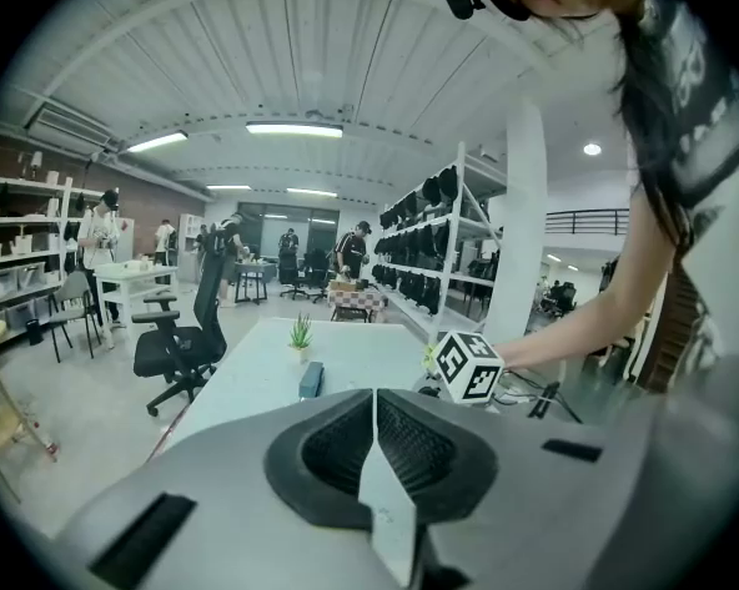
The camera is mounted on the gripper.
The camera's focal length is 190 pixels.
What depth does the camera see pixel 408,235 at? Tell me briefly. Roughly 1.79 meters.
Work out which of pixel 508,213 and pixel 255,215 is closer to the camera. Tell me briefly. The nearer one is pixel 508,213.
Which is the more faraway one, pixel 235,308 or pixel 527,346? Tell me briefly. It's pixel 235,308.
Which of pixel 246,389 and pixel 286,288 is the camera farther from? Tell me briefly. Pixel 286,288 is the farther one.
